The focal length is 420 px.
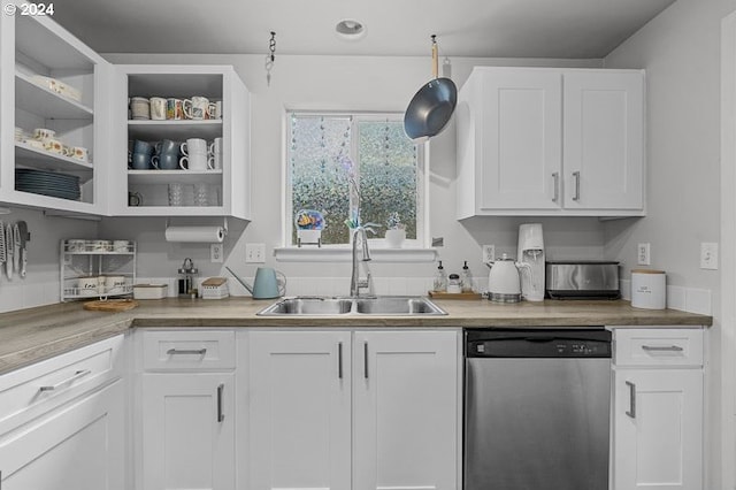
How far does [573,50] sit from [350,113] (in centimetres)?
134

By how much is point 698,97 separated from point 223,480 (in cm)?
259

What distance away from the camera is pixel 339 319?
1727 mm

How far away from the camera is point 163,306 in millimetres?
2045

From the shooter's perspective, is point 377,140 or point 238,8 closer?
point 238,8

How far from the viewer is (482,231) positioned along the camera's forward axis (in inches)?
97.1

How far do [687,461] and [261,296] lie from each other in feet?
6.87

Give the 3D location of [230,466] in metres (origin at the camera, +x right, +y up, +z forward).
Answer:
(-0.57, -0.92, 1.72)

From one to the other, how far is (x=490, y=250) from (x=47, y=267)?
2348mm

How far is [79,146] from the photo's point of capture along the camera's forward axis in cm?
203

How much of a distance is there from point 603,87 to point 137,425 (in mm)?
2680

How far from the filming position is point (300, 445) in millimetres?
1729

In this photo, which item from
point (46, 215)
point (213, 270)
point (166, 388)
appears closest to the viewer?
point (166, 388)

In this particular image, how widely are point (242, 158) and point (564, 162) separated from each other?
1.70 meters

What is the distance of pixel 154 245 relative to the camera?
95.8 inches

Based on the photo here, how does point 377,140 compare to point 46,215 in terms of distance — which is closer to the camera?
point 46,215

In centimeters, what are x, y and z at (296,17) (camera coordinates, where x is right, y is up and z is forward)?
(-36, 113, 207)

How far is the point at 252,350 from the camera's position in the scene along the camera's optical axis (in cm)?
174

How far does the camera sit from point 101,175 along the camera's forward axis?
6.62 ft

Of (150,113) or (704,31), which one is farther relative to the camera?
(150,113)

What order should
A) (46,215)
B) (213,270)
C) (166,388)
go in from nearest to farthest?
(166,388) < (46,215) < (213,270)

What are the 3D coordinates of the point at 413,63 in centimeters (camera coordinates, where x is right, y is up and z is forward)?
(27, 107, 246)

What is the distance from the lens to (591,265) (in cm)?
225
